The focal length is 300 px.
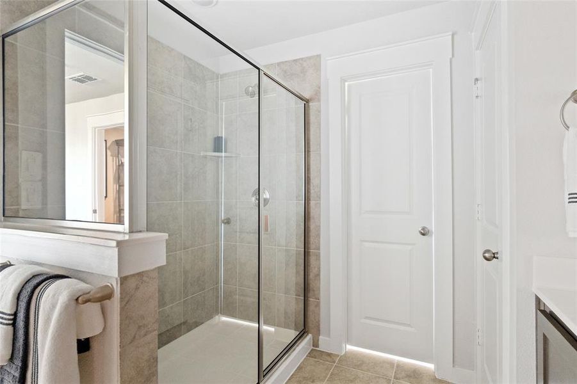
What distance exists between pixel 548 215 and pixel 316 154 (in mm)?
1454

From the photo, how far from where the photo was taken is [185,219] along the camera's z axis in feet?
4.12

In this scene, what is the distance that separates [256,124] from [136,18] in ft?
2.71

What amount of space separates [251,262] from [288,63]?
1.58 m

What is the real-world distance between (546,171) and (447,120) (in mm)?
890

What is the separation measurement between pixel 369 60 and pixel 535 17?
43.3 inches

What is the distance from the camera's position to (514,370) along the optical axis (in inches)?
44.6

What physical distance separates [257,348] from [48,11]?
5.95ft

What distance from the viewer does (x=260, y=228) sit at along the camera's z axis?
1775 millimetres

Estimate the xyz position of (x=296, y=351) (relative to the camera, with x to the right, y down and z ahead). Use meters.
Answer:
(0.06, 1.10, 2.09)

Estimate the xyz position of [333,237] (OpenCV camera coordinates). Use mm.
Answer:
(332, 330, 2215)

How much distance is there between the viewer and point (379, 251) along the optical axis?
216 cm

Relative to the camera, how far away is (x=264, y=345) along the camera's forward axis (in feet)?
5.79

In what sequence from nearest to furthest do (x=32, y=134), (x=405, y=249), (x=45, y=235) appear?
1. (x=45, y=235)
2. (x=32, y=134)
3. (x=405, y=249)

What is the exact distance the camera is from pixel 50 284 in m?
0.85

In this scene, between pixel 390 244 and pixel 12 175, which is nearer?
pixel 12 175

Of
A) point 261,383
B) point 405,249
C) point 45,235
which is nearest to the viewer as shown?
point 45,235

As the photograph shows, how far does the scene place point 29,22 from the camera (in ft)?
3.96

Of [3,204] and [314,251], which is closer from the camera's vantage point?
[3,204]

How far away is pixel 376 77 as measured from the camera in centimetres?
215

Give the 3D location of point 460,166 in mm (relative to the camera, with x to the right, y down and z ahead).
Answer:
(1069, -158, 1890)

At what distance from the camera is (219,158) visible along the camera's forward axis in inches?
55.7

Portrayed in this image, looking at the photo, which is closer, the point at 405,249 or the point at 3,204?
the point at 3,204
